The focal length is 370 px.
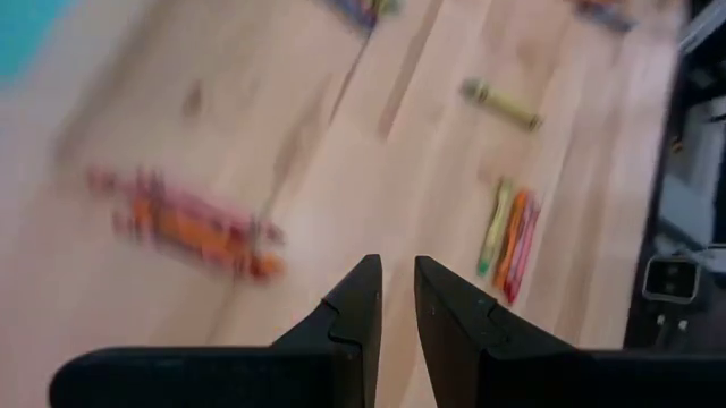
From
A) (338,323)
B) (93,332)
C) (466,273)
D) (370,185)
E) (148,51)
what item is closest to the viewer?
(338,323)

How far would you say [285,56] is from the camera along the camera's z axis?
253 millimetres

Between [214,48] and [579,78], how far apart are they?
35.2 centimetres

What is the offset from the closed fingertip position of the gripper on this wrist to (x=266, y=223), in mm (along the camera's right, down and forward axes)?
(-75, -8, 128)

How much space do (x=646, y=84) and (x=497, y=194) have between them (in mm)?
277

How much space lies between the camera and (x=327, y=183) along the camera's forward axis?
10.13 inches

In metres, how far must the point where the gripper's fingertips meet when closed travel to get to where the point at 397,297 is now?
0.169

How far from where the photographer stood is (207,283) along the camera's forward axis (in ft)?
0.723

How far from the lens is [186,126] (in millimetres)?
223

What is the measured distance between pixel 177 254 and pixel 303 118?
11.9 centimetres

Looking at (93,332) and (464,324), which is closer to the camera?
(464,324)

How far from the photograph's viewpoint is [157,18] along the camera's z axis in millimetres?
222

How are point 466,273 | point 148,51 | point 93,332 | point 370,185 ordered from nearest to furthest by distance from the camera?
point 93,332, point 148,51, point 370,185, point 466,273

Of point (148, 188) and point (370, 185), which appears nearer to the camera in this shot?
point (148, 188)

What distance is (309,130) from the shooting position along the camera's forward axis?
0.255 meters

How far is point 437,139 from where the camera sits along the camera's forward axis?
0.980 ft

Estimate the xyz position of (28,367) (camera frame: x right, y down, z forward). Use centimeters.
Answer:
(-17.0, 8.1, 18.4)

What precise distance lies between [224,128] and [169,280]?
0.098 meters

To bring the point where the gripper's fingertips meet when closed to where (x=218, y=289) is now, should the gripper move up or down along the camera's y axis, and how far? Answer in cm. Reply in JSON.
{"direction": "down", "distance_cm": 3.1}

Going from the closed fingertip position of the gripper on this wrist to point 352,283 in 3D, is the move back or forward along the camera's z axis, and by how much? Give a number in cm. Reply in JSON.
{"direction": "back", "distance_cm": 2.5}

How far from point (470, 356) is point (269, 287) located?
189 millimetres

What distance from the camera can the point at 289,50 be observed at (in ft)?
0.835

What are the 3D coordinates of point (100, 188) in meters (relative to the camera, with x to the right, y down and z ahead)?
(-0.148, -0.010, 0.202)

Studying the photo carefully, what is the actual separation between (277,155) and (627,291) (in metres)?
0.379

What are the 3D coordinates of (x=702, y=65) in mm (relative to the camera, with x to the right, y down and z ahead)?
(526, -223, 570)

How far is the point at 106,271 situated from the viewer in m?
0.200

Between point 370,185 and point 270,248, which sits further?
point 370,185
